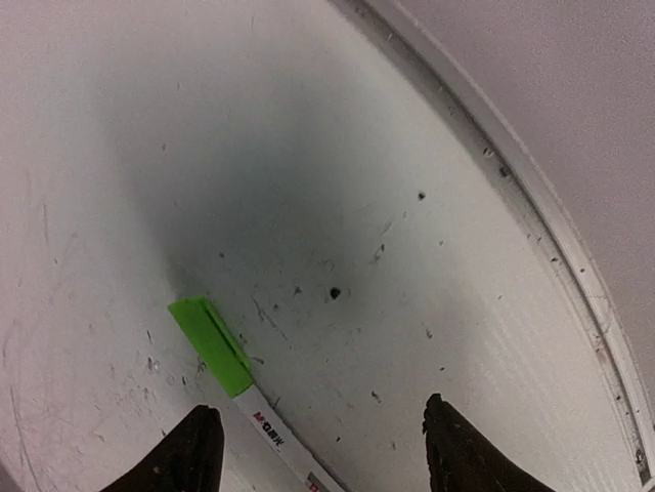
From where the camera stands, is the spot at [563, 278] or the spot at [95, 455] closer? spot at [563, 278]
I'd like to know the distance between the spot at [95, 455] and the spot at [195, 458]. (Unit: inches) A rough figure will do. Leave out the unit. 5
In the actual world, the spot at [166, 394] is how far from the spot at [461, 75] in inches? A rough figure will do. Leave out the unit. 7
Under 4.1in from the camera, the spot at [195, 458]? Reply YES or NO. YES
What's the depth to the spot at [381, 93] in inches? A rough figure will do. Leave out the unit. 5
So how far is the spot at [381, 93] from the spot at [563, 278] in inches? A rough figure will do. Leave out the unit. 4
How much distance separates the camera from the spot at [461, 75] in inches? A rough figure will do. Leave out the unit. 5
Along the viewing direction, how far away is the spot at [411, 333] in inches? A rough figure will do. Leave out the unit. 5
